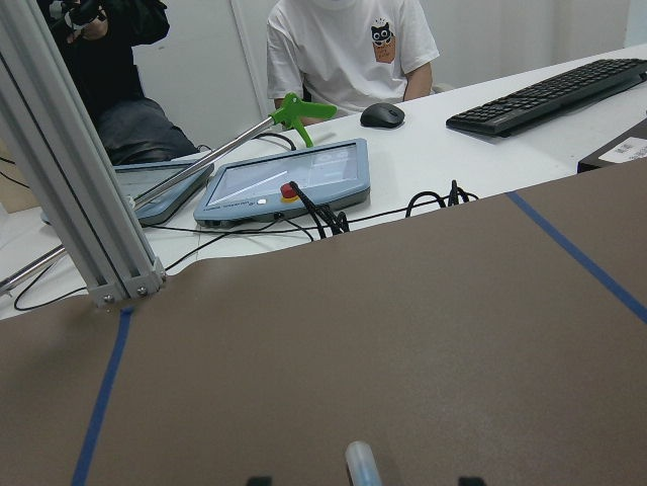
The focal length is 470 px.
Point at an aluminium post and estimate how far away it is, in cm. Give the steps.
Location: (71, 173)
Endpoints: (22, 172), (98, 136)
Size in pixels = sqrt((98 - 22)^2 + (172 - 136)^2) = 84 px
Actual size: about 6.7 cm
Depth = focal length * actual size / size in pixels = 470 * 6.7 / 84 = 37.5 cm
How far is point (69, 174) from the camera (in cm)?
38.8
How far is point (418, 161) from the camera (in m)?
0.842
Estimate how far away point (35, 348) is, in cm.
43.1
